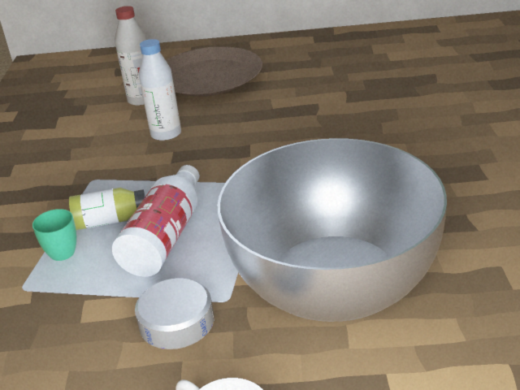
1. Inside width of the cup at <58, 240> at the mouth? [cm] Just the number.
4.8
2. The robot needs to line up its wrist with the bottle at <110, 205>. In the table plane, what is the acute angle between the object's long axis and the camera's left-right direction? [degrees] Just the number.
11
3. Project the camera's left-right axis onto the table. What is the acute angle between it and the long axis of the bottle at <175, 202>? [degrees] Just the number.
74
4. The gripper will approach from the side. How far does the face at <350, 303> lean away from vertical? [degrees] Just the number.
15
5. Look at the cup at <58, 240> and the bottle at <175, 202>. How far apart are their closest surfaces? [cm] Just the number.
6.7
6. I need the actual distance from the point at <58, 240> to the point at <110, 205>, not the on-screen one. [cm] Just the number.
8.9
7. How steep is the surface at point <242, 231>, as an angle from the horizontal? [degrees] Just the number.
65
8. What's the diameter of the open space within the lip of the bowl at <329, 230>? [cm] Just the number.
24.3
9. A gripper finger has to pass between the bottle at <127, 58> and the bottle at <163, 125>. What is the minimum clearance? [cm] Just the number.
9.2
